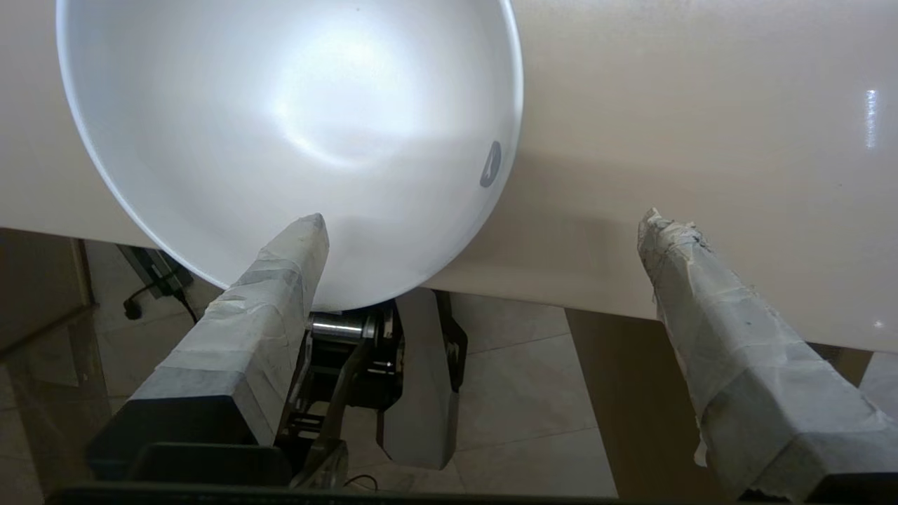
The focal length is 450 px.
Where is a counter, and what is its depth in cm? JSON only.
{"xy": [666, 105], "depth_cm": 16.1}
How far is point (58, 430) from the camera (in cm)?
155.9
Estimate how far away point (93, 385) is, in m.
1.47
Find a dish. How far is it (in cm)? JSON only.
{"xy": [294, 132], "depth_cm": 15.8}
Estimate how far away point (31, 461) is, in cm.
162.6
